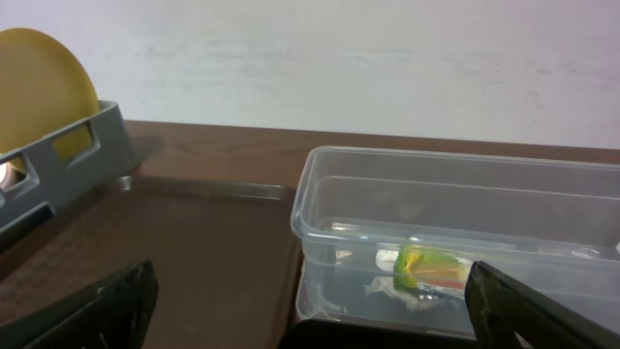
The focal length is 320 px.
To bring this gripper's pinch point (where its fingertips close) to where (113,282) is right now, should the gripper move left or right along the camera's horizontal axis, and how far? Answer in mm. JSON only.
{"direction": "left", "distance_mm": 49}

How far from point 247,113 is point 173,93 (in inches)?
6.42

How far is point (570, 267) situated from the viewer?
197mm

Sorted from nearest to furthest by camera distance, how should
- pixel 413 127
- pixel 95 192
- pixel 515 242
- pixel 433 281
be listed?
pixel 433 281 → pixel 515 242 → pixel 95 192 → pixel 413 127

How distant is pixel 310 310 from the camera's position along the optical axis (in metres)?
0.268

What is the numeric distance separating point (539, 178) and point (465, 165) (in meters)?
0.070

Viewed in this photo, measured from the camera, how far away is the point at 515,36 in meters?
0.491

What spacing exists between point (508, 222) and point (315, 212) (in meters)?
0.207

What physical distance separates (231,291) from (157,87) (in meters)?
0.525

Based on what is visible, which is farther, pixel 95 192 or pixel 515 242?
pixel 95 192

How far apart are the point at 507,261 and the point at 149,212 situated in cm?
38.6

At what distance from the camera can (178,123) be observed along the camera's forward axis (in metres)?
0.672

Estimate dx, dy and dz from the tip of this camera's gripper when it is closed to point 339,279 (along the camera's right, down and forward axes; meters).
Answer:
(0.026, 0.049, 0.152)

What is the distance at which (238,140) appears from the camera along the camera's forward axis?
1.926 feet

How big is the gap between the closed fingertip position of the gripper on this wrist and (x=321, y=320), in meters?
0.146

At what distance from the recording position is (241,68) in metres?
0.602

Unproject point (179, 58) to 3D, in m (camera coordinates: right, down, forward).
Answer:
(-0.251, -0.226, 0.616)

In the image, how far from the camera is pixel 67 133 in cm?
38.3

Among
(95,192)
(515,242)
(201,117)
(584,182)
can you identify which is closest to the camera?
(584,182)

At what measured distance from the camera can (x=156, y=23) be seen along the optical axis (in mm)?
591

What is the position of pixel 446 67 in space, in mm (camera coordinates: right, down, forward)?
(237, -181, 533)

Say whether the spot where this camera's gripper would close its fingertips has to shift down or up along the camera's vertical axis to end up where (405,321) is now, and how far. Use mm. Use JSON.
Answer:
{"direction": "down", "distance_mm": 87}

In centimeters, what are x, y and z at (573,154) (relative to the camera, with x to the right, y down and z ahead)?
(44.4, -3.1, 52.0)

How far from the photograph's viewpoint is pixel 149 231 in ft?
1.216

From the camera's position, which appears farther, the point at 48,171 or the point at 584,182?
the point at 48,171

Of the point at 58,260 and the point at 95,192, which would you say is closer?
the point at 58,260

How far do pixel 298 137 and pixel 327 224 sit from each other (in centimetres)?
26.7
